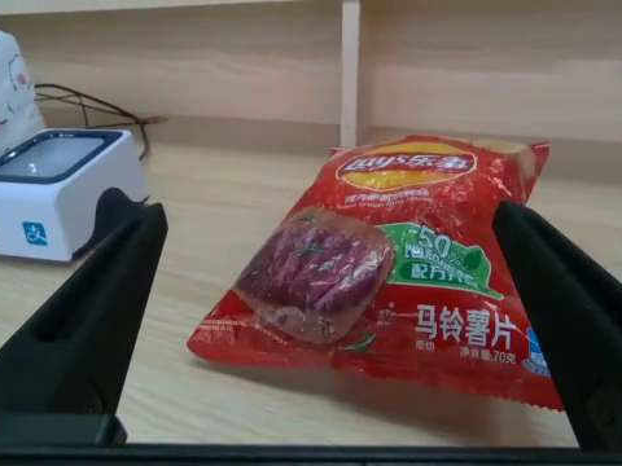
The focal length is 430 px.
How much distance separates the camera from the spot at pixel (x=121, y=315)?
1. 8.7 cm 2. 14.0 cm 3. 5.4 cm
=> 1
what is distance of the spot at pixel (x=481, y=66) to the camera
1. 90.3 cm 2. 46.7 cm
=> 2
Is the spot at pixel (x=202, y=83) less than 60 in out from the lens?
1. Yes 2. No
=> 1
